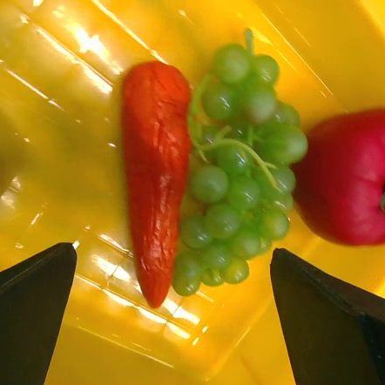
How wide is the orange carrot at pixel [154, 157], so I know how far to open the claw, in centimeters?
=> 3 cm wide.
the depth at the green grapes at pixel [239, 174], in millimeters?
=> 172 mm or so.
